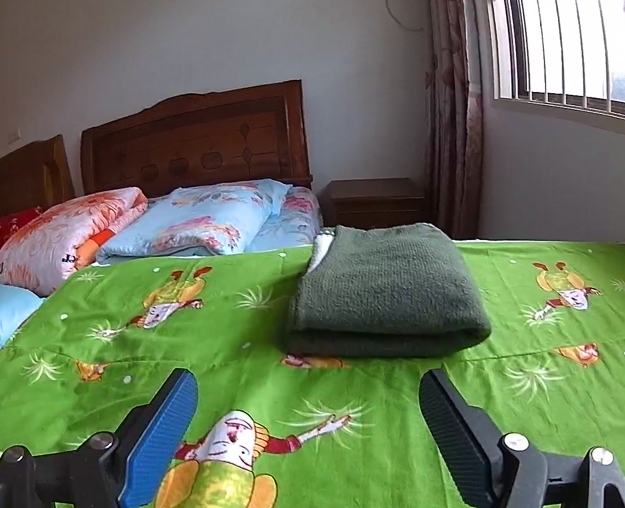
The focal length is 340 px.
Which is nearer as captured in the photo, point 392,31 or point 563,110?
point 563,110

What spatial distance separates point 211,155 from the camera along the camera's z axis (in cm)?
179.2

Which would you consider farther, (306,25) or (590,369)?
(306,25)

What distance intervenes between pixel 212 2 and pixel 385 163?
1.43 meters

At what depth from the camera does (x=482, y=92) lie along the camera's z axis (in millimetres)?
1276

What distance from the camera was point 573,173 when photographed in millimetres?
771

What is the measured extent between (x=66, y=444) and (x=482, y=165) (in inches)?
66.54

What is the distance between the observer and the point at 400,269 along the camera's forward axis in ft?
1.18

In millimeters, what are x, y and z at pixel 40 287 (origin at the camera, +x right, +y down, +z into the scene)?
(-955, 99, 897)

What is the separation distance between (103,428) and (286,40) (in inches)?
75.88

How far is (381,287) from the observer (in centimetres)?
33.8

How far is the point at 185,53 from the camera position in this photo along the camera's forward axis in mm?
1647

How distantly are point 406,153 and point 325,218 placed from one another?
613mm

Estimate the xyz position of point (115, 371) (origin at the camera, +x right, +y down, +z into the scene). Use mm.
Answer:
(-233, 135, 331)

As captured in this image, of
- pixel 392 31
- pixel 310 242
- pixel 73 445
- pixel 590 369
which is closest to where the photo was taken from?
pixel 73 445

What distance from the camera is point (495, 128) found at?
1.24 metres

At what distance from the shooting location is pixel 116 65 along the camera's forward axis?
1659 mm

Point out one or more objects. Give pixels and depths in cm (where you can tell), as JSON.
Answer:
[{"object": "barred window", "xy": [617, 6]}, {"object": "nightstand", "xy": [376, 200], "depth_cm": 162.9}, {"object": "wooden headboards", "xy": [195, 137], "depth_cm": 176.5}, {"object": "green cartoon-print bedsheet", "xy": [315, 444], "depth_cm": 24.9}, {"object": "dark green knitted garment", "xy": [386, 296], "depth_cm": 32.9}]
